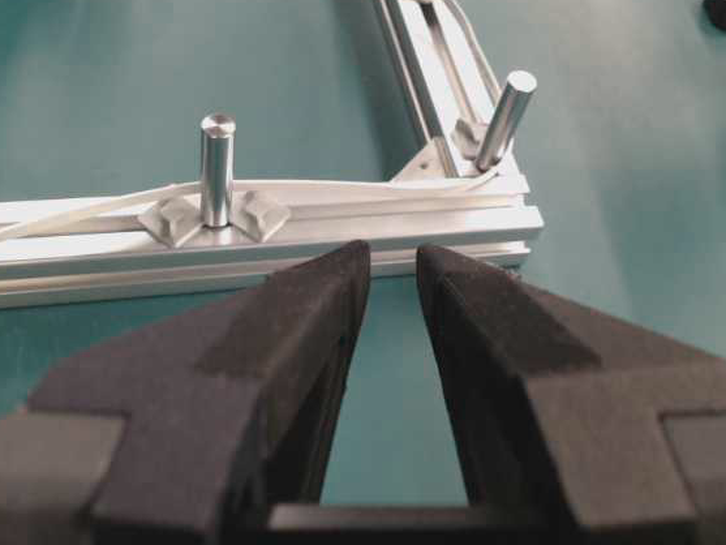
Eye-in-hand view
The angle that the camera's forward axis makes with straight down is 37°.
